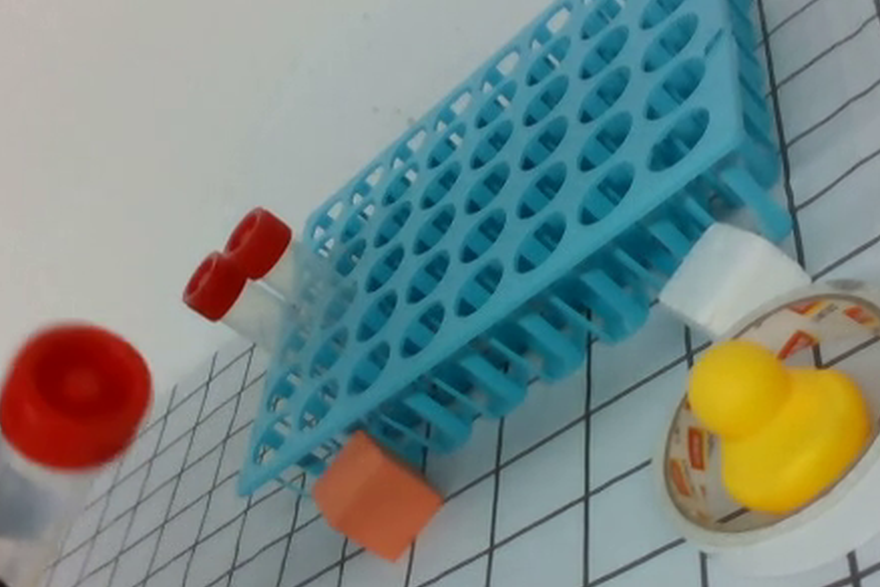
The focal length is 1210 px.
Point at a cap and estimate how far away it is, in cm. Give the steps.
Position in the image: (260, 238)
Edge pixels: (235, 265), (281, 220)
Span in the image = √((281 - 235)² + (265 - 220)²) = 64 px
Actual span ≈ 2.8 cm
Depth = focal length · actual span / span in the image = 1210 · 2.8 / 64 = 52.9 cm
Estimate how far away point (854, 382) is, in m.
0.357
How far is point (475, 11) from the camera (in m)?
0.627
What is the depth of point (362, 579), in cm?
50.6
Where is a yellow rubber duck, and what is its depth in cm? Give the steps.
Position in the image: (792, 427)
Edge pixels: (752, 342), (816, 496)
Span in the image = √((816 - 752)² + (496 - 342)²) = 167 px
Actual span ≈ 4.7 cm
Depth = focal length · actual span / span in the image = 1210 · 4.7 / 167 = 34.1 cm
